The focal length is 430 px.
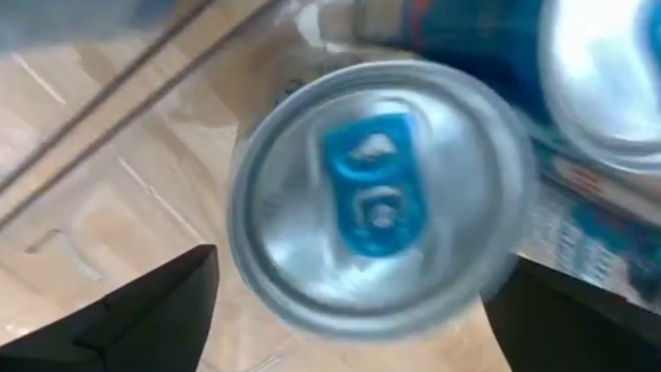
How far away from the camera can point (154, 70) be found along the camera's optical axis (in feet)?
0.612

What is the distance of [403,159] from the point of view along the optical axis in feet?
0.243

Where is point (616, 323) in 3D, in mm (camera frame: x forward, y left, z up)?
(67, -43, -21)

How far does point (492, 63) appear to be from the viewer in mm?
81

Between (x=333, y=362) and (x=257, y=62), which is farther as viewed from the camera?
(x=333, y=362)

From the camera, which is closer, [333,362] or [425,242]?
[425,242]

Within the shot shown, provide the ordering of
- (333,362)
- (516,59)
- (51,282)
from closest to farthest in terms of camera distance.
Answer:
(516,59)
(51,282)
(333,362)

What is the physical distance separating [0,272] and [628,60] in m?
0.261

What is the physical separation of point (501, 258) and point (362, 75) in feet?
0.135

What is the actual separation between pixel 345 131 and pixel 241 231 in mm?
26

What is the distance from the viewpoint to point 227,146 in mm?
204

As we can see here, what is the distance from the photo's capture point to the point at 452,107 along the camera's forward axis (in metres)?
0.074

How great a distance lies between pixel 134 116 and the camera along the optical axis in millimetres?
192

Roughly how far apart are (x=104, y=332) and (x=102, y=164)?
0.159 m

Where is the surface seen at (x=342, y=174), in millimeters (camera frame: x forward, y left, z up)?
(74, -2, 2)

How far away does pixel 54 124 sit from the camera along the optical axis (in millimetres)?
187

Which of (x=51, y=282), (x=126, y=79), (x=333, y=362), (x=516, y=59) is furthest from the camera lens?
(x=333, y=362)

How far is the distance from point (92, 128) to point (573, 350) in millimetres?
197

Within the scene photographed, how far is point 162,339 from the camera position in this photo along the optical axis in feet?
0.243

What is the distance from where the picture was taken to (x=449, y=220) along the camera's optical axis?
0.257 feet

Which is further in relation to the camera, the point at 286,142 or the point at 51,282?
the point at 51,282

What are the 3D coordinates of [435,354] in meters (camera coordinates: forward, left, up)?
(0.272, -0.065, -0.104)

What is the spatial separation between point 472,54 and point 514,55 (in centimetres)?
1.3
